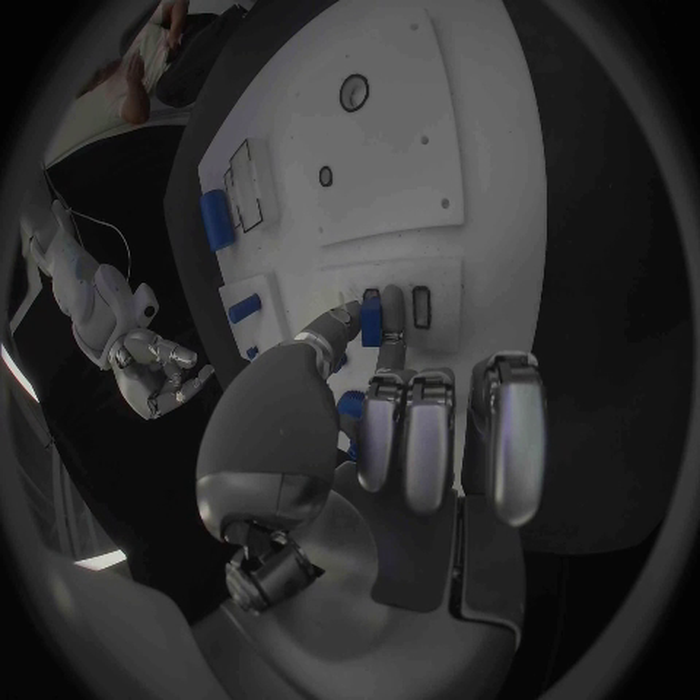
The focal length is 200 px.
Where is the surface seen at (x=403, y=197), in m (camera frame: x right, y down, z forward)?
(0.029, -0.073, 0.101)

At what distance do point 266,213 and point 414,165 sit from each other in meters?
0.13

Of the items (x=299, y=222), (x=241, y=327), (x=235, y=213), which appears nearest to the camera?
(x=299, y=222)

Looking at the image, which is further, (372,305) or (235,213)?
(235,213)

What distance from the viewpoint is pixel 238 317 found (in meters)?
0.20

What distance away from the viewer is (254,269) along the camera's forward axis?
0.22 metres

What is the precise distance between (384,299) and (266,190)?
13.6 cm

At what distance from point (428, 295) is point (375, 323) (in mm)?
36

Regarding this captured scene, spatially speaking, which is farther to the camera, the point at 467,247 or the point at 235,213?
the point at 235,213

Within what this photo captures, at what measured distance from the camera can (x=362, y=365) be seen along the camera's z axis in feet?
0.62

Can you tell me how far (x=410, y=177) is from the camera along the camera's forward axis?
0.09 m

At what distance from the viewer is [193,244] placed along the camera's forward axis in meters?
0.32

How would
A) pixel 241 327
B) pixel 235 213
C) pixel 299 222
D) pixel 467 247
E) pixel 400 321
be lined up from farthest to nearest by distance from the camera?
pixel 241 327
pixel 235 213
pixel 299 222
pixel 400 321
pixel 467 247

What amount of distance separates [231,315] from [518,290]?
0.25 m

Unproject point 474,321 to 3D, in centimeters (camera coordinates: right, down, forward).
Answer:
(7.9, -1.6, 11.5)

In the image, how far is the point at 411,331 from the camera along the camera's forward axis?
0.447 feet

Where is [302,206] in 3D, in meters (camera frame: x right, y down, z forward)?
(-0.043, -0.099, 0.149)

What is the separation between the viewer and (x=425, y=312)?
0.12 meters

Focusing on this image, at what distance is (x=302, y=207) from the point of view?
0.15 m

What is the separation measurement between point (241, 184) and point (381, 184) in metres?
0.15

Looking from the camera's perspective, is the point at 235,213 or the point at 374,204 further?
the point at 235,213

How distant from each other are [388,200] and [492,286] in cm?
7.5

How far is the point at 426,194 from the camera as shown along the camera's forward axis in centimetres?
9.4
